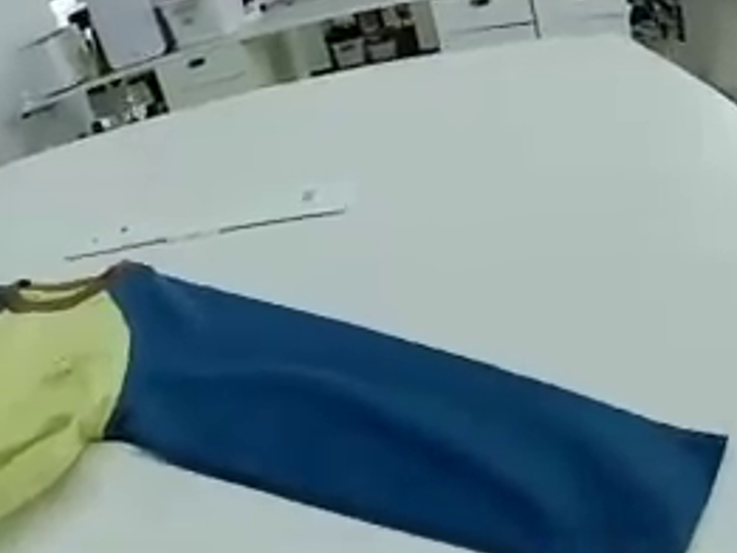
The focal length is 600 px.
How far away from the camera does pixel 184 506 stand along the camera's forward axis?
25.2 cm

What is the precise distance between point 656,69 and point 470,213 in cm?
46.2

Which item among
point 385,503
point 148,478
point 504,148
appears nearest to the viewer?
point 385,503

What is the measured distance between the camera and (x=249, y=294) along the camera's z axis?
0.41 meters

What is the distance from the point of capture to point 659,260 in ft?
1.14

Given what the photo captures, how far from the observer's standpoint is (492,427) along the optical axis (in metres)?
0.26

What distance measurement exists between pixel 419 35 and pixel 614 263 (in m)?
4.59

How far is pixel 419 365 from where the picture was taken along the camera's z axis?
0.30 m

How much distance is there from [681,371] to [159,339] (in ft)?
1.01

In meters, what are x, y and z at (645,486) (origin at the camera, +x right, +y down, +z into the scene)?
(0.116, 0.079, 0.213)

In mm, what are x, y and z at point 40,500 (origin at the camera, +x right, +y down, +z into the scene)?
(-167, 120, 263)

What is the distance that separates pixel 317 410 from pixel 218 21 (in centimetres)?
228.8

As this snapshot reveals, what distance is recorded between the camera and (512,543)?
8.23 inches

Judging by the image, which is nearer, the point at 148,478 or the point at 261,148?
the point at 148,478

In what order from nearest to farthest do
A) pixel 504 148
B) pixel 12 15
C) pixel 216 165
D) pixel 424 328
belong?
pixel 424 328, pixel 504 148, pixel 216 165, pixel 12 15

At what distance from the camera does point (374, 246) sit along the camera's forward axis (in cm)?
43.3

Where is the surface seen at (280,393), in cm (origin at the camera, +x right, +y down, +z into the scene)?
(-4.4, 6.0, 30.1)

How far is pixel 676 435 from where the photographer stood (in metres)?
0.23

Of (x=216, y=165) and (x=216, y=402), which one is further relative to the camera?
(x=216, y=165)

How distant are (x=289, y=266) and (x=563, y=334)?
0.21m

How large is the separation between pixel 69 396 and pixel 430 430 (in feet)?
0.71

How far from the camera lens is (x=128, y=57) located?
2270 mm

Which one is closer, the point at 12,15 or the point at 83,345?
the point at 83,345
